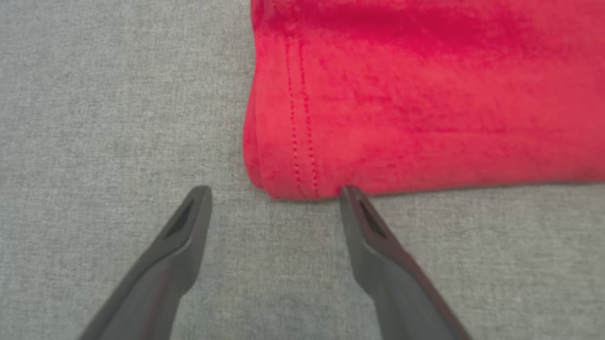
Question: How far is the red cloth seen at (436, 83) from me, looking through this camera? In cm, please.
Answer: 12.0 centimeters

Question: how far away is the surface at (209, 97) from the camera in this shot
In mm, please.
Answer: 133 millimeters

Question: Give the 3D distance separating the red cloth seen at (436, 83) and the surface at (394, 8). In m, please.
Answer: 0.032 meters

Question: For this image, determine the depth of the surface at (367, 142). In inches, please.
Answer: 4.5 inches

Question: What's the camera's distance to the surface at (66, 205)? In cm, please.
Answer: 12.4 centimeters

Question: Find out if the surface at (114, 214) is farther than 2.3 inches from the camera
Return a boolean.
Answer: true

